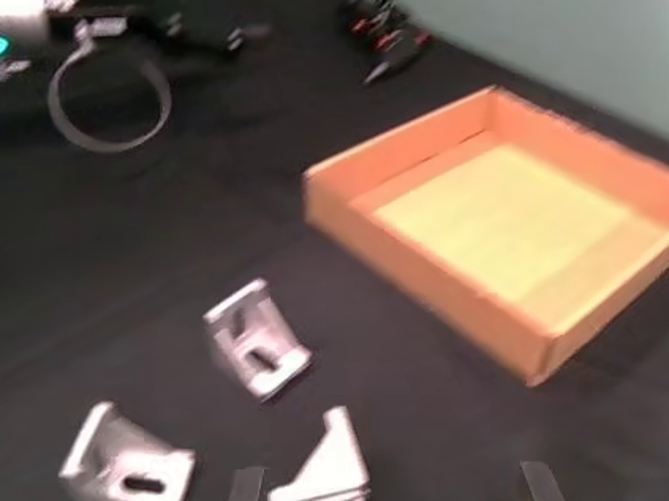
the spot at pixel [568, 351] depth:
13.7 in
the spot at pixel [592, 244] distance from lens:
17.0 in
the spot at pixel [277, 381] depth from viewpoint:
13.0 in
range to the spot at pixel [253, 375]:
13.1 in
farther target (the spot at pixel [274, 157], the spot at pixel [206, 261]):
the spot at pixel [274, 157]
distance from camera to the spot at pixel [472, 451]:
12.2 in
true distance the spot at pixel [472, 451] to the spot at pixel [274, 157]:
11.3 in
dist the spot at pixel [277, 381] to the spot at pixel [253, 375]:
0.5 in
